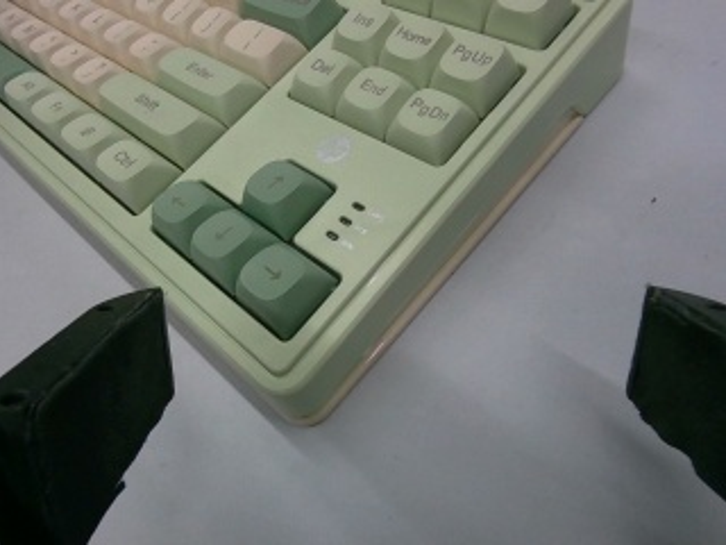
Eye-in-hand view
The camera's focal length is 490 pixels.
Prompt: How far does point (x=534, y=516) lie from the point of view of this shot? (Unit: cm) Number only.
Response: 10.3

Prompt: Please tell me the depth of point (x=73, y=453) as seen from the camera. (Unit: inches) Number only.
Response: 2.5

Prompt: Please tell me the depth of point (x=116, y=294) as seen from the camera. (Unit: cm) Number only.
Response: 15.2

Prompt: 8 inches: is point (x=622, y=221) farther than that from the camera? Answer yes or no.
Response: No

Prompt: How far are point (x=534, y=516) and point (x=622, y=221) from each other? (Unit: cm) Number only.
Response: 8.1

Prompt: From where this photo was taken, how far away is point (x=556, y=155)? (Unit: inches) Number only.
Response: 6.0

